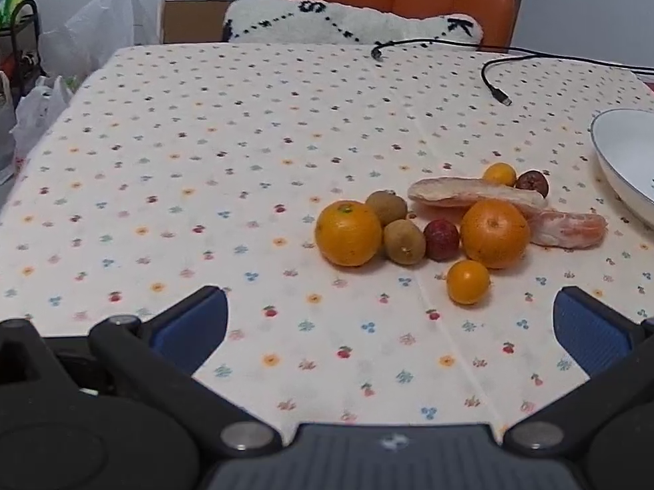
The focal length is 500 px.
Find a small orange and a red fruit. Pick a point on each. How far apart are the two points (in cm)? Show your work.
Small orange: pixel (348, 234), depth ≈ 27.9 cm
Red fruit: pixel (440, 234), depth ≈ 30.3 cm
Gap across the image ≈ 5.4 cm
Depth gap = 30.3 - 27.9 = 2.4 cm
Straight-line distance = sqrt(gap across the image^2 + depth gap^2) = sqrt(5.4^2 + 2.4^2) = 5.9 cm
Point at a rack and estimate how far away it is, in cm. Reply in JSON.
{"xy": [18, 17], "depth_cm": 131.1}
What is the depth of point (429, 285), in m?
0.290
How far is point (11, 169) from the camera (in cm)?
133.5
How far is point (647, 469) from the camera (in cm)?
4.8
